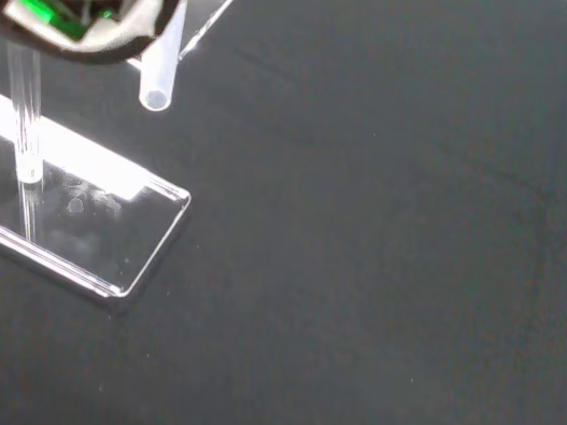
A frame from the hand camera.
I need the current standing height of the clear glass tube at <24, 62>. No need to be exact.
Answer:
11 centimeters
